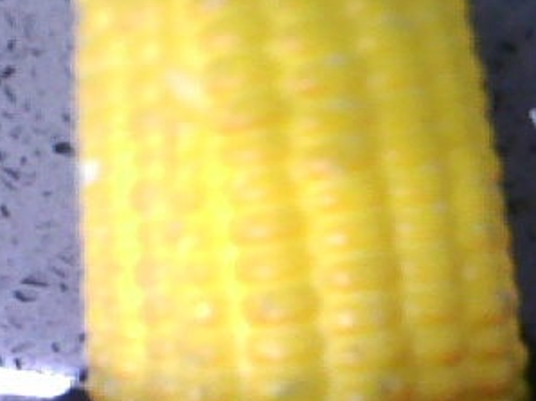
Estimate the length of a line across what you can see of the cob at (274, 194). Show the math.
True span ≈ 4.3 cm
Edge pixels: (81, 202), (500, 186)
Apparent span = √((500 - 81)² + (202 - 186)²) = 419 px
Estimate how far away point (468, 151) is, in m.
0.09
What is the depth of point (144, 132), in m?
0.08
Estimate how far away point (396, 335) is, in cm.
7.9
